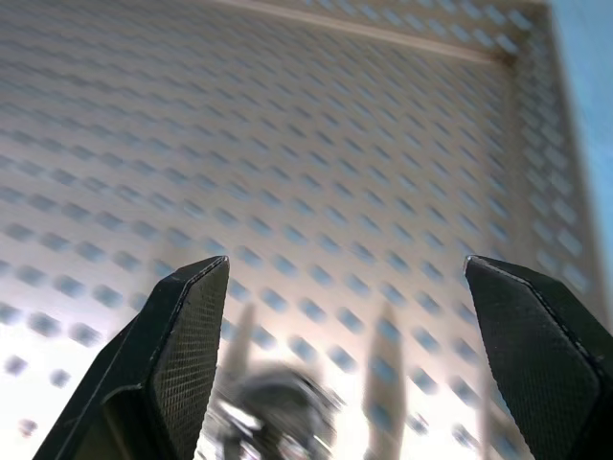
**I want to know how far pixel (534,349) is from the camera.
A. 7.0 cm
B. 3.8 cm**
A

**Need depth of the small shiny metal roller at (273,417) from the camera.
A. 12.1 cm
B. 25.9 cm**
A

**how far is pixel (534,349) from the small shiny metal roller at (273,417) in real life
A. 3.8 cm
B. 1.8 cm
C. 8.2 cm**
C

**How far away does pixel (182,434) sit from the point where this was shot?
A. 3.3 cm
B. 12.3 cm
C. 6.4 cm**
C

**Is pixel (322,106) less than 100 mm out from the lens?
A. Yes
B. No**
B

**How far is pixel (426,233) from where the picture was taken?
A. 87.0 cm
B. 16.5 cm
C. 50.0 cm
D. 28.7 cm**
B

